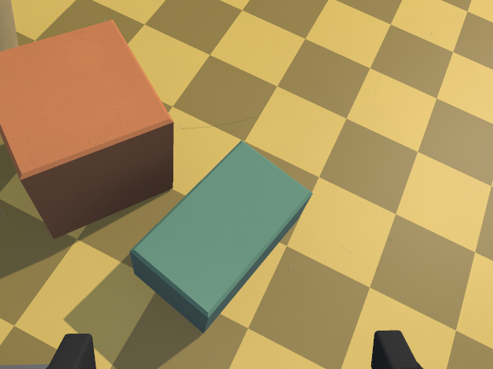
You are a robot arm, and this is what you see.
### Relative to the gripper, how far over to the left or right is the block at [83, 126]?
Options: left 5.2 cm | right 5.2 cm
left 5.2 cm

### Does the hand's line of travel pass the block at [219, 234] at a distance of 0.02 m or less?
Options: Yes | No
Yes

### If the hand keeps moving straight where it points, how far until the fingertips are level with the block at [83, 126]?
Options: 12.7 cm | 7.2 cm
7.2 cm

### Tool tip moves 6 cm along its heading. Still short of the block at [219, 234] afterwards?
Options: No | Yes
Yes

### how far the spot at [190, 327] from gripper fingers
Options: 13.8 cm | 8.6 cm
8.6 cm

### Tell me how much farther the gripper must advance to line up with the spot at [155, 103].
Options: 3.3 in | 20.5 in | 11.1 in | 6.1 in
3.3 in

